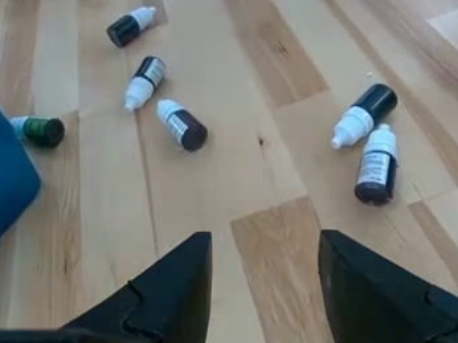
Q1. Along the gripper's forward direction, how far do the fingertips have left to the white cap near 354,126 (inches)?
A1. 5.5 inches

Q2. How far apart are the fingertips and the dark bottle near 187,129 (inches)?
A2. 6.6 inches

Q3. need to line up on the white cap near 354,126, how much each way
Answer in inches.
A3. right by 2.3 inches, up by 0.0 inches

